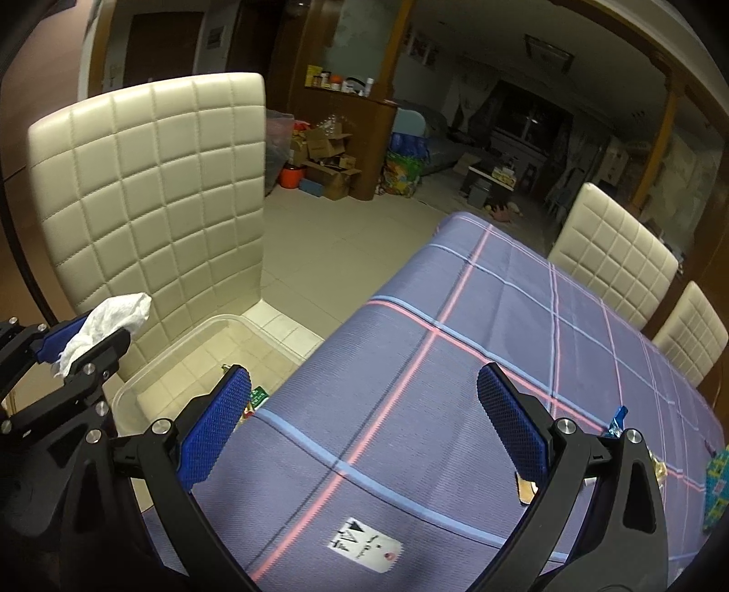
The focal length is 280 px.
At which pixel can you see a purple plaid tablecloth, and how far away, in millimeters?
(455, 364), 250 millimeters

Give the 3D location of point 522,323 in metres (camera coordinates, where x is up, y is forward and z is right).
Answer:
(-0.040, 0.323, 0.206)

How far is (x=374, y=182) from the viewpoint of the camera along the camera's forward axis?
226.3 centimetres

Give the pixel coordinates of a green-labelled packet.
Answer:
(258, 395)

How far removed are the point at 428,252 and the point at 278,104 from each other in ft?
8.292

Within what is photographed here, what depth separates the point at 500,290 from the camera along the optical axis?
36.4 cm

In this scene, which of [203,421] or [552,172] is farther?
[552,172]

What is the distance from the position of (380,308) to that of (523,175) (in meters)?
6.058

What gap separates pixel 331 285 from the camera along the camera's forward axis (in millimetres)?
1456

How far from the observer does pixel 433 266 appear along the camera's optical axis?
36.6 centimetres

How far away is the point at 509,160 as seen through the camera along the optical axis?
4796mm

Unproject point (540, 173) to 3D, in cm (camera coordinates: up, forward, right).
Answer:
(241.4, 451.5, 358.9)

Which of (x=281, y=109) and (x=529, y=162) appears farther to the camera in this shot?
(x=529, y=162)

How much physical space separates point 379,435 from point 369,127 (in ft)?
7.324

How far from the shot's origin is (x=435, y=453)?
0.181 m

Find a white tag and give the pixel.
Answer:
(364, 544)

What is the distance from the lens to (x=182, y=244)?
1.243ft

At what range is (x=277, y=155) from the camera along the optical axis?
6.293 feet

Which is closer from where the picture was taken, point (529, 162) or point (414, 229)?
point (414, 229)

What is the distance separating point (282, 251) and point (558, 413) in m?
1.555
